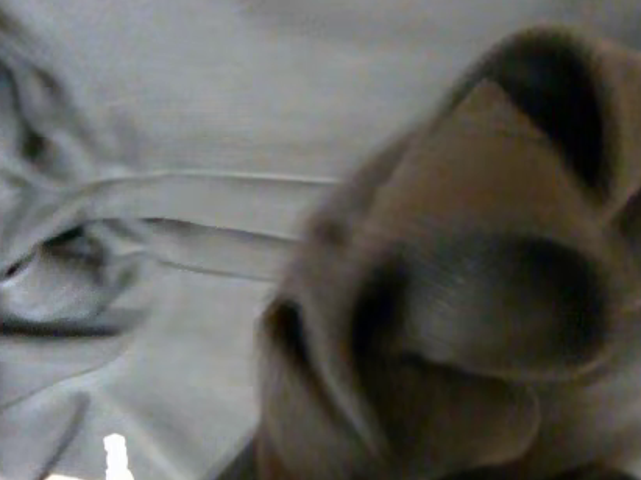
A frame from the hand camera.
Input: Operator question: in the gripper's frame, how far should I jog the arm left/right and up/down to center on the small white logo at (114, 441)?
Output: To line the gripper up with the small white logo at (114, 441) in its own frame, it should move 11.0 cm left and 10.2 cm down.
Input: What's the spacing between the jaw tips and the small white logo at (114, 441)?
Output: Straight-line range from the fingertips to the small white logo at (114, 441): 18.4 cm.
